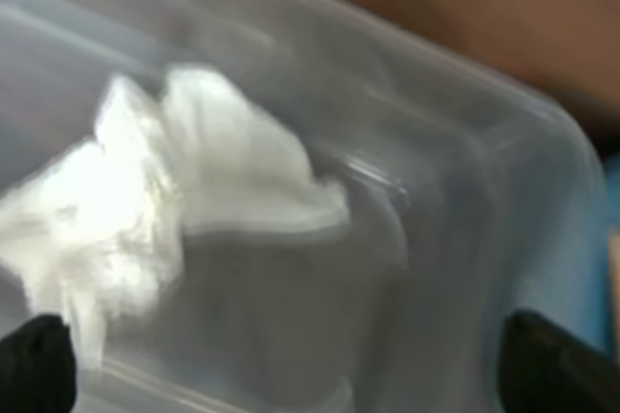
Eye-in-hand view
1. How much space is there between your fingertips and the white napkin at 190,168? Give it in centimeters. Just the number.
13.7
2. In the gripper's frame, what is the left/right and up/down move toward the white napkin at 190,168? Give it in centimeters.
3.3 left, then 4.1 down
